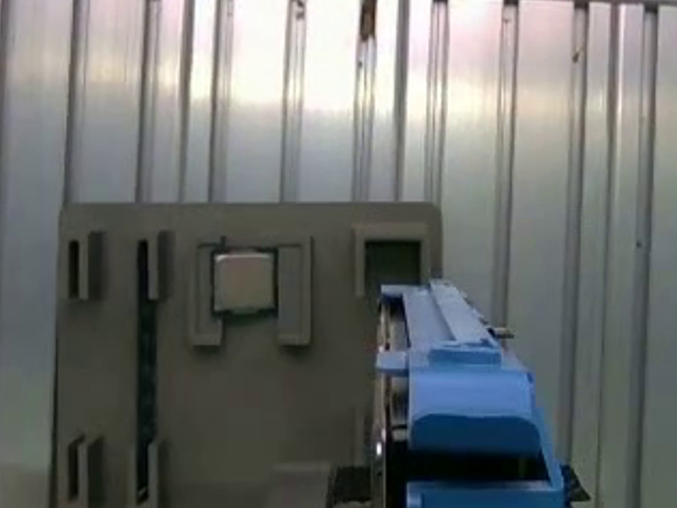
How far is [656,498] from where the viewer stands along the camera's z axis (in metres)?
0.480

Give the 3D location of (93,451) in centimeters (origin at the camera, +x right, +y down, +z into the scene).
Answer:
(-12.9, 10.3, 46.8)

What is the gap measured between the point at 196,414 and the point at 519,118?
241 millimetres

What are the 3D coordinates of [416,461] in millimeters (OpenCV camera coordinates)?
(11, 29, 122)

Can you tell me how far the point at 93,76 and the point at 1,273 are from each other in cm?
12.0

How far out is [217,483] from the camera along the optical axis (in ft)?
1.567

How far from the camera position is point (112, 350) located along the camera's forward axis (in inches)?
18.62

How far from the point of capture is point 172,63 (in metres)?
0.472

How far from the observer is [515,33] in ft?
1.541

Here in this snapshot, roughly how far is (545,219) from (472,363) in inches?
13.92

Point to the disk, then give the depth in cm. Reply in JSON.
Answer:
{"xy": [393, 457], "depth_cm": 12.4}

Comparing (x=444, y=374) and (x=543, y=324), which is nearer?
(x=444, y=374)

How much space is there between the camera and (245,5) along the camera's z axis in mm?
469

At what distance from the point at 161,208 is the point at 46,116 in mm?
84

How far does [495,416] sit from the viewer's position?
0.119 metres

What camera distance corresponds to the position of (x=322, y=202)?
466 millimetres

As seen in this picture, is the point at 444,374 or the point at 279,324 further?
the point at 279,324
